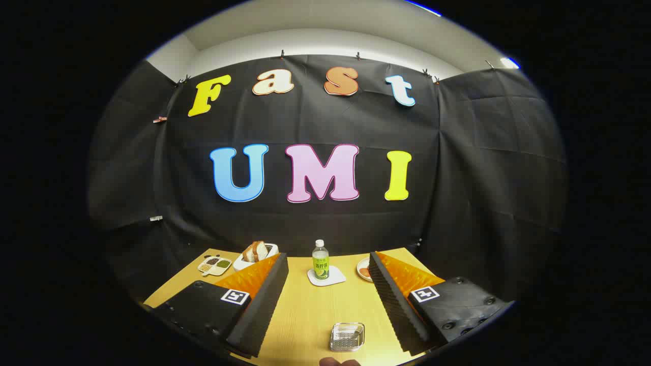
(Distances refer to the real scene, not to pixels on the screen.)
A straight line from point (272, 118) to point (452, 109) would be 43 inches long.
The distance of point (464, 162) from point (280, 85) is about 45 inches.
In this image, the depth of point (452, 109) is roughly 28 inches.
